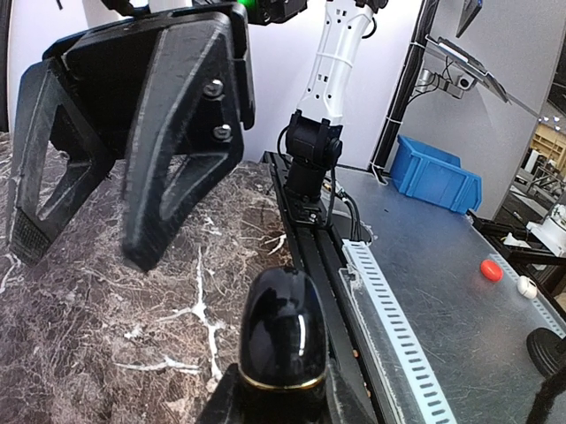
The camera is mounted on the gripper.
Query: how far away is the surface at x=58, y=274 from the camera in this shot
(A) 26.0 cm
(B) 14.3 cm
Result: (A) 26.0 cm
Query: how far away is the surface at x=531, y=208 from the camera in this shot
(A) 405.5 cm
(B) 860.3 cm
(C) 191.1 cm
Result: (A) 405.5 cm
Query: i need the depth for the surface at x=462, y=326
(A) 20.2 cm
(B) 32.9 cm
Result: (B) 32.9 cm
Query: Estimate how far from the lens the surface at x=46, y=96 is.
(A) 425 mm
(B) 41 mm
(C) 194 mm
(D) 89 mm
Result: (D) 89 mm
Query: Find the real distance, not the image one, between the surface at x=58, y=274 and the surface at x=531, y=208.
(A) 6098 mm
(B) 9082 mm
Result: (A) 6098 mm
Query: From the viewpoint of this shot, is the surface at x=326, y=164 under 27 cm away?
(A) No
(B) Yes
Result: (A) No
